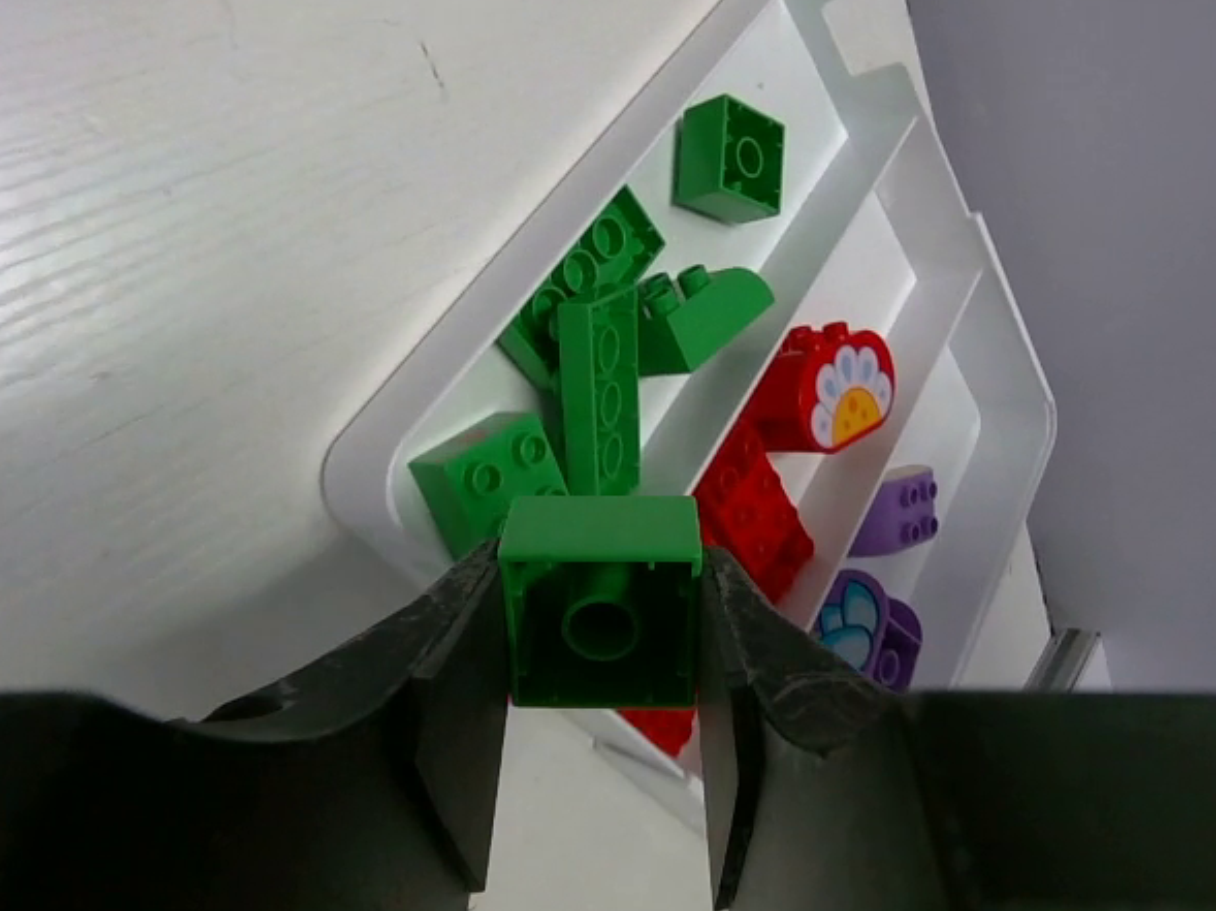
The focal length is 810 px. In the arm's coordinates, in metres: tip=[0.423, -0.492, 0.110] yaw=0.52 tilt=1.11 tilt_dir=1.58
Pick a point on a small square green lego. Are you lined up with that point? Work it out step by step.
Small square green lego: at (601, 571)
Going straight down, the gripper lands at: (425, 541)
Gap right in the image: about -0.014 m, after correcting for the viewing angle (in raw pixels, the point is right of the landing spot)
Gap up in the image: about 0.001 m
Image right, in the arm's axes = (cos(yaw), sin(yaw)) = (cos(0.52), sin(0.52)) = (0.868, 0.497)
Image up, in the arm's axes = (-sin(yaw), cos(yaw)) = (-0.497, 0.868)
Move = gap right * image right + gap up * image up = -0.014 * (0.868, 0.497) + 0.001 * (-0.497, 0.868) = (-0.013, -0.006) m
New position = tip + move = (0.423, -0.492) + (-0.013, -0.006) = (0.410, -0.498) m
Distance to move = sqrt((-0.013)^2 + (-0.006)^2) = 0.014 m
Lined up (within 0.02 m)? 0.014 < 0.02, so yes
